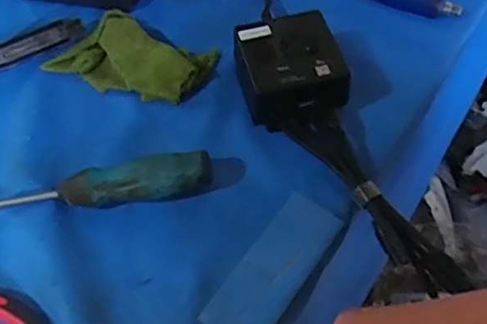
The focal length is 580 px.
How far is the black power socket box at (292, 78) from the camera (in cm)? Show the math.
Edge pixels: (243, 24), (280, 130)
Physical size: about 8.9 cm
Apparent size = sqrt((280 - 243)^2 + (130 - 24)^2) = 112 px
Depth = focal length * physical size / apparent size = 580 * 8.9 / 112 = 46.1 cm
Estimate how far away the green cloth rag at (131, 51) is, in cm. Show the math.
Edge pixels: (42, 68), (219, 53)
Physical size: about 15.4 cm
Apparent size = sqrt((219 - 42)^2 + (68 - 53)^2) = 178 px
Depth = focal length * physical size / apparent size = 580 * 15.4 / 178 = 50.2 cm
